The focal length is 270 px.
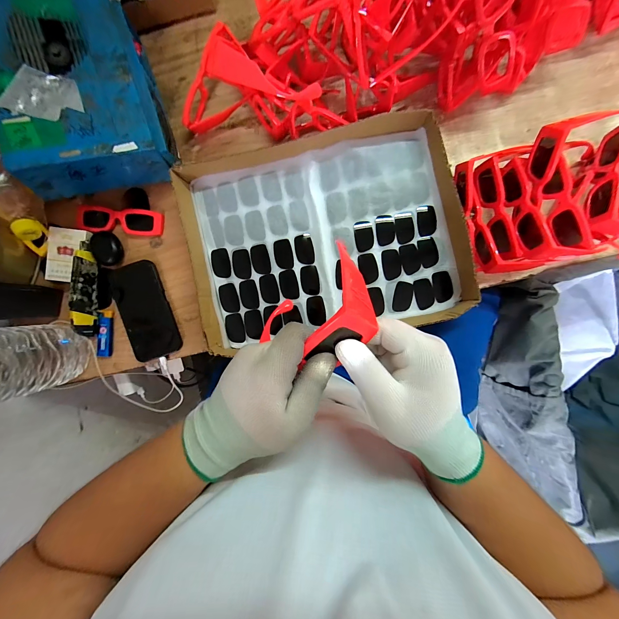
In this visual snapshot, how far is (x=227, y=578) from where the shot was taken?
0.586 ft

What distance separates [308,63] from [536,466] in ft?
2.68

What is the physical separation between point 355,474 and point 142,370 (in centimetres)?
49.4

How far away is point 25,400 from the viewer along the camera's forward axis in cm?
48.3

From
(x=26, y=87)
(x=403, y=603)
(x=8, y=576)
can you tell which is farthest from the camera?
(x=26, y=87)

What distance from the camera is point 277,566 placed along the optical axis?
18.4 centimetres

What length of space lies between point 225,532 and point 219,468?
4.5 cm

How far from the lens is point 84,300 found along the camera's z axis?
0.44 meters

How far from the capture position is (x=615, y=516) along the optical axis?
475mm

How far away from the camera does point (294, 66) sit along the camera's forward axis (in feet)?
1.45

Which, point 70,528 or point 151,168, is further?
point 151,168

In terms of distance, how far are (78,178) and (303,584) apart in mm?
531

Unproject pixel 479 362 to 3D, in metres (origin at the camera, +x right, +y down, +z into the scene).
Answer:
(0.291, 0.090, 0.456)

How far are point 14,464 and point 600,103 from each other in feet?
3.81

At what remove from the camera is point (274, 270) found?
0.45 m

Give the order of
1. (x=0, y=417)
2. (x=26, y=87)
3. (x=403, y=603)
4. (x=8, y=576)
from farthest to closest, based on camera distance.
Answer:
(x=0, y=417)
(x=26, y=87)
(x=8, y=576)
(x=403, y=603)

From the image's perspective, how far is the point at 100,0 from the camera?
0.37m

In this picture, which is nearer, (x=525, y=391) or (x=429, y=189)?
(x=429, y=189)

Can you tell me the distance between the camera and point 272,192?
444mm

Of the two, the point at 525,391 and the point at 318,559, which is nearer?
the point at 318,559

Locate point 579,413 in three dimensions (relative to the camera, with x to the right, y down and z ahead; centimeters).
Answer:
(78.0, 30.0, 76.8)

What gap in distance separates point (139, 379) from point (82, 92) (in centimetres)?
48.0

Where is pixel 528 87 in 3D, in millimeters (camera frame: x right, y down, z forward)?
(362, -366, 440)
